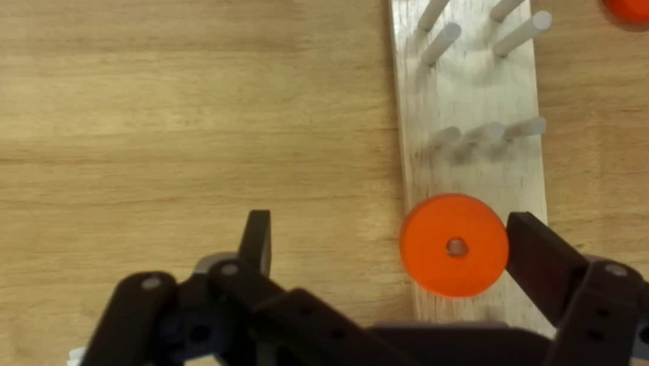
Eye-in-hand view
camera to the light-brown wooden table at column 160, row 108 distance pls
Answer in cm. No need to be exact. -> Approximately 19 cm
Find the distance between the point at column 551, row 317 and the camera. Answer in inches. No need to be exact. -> Approximately 5 in
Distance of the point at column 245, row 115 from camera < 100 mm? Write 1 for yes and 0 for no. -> 0
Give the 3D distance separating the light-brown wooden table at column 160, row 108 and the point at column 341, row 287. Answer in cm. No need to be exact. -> Approximately 12 cm
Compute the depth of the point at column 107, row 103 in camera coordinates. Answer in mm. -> Approximately 193 mm
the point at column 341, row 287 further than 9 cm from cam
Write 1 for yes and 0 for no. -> 1
